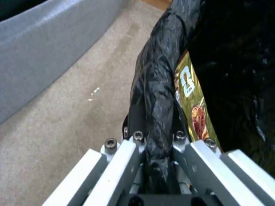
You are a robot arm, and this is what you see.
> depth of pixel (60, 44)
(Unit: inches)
17.6
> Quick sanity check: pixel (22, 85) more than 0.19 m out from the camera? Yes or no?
Yes.
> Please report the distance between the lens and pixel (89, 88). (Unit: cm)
50.8
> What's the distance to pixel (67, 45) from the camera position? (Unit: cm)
47.1
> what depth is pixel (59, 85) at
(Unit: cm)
49.1
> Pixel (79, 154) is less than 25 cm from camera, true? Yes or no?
No.
